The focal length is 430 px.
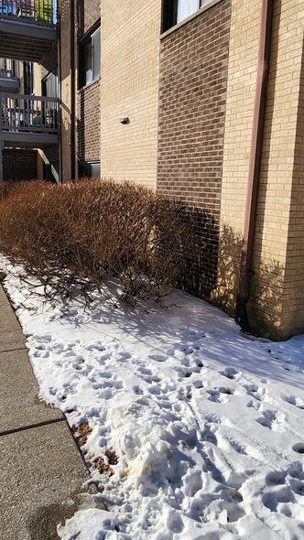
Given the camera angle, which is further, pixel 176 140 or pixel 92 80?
pixel 92 80

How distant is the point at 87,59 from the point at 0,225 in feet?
24.7

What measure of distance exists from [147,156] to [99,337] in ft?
14.4

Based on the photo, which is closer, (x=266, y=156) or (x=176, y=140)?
(x=266, y=156)

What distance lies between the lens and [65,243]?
4.98 metres

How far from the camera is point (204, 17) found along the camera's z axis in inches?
227

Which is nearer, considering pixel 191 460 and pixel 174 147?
pixel 191 460

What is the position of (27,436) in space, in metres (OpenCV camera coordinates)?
(-0.83, 1.10, 2.90)

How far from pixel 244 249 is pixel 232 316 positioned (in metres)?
0.89

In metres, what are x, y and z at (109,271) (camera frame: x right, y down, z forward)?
(-0.52, 0.00, 5.16)

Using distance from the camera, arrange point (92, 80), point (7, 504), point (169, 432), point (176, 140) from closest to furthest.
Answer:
point (7, 504), point (169, 432), point (176, 140), point (92, 80)

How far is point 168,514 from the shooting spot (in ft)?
7.39

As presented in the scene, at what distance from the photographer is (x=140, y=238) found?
511cm

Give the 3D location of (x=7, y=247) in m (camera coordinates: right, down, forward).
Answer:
(-2.16, -0.35, 6.33)

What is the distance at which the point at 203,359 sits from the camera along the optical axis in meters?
4.04

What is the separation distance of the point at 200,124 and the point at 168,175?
3.89 feet

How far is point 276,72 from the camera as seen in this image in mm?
4461

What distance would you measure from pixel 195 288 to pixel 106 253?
1.72 metres

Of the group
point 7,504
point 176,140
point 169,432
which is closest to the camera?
point 7,504

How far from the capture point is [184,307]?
17.5 feet

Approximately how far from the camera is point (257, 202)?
482 cm

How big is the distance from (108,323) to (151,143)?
403cm

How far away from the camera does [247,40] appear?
4857mm
